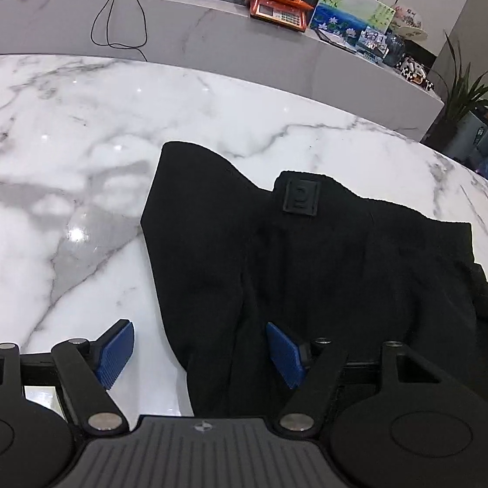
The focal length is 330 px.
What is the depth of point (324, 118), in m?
0.37
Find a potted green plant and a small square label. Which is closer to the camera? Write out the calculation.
Potted green plant: pixel (448, 121), depth ≈ 128.3 cm
Small square label: pixel (300, 192), depth ≈ 17.3 cm
Depths: 17.3 < 128.3
Closer: small square label
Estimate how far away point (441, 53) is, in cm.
113.8
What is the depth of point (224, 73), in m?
1.22
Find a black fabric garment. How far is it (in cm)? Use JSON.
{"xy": [366, 272], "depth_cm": 15.9}
